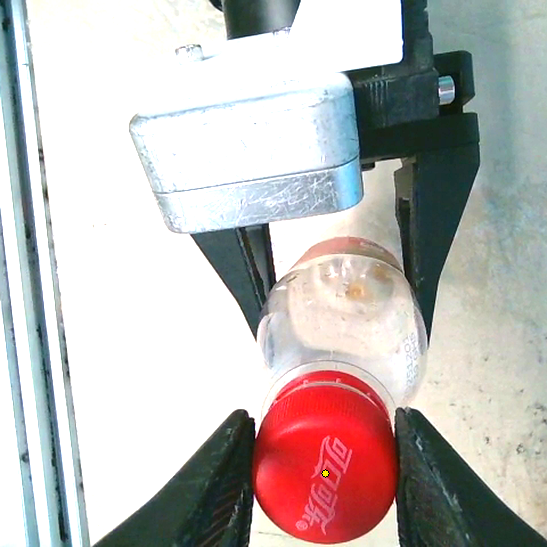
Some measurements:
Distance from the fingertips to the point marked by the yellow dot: 0.01 m.
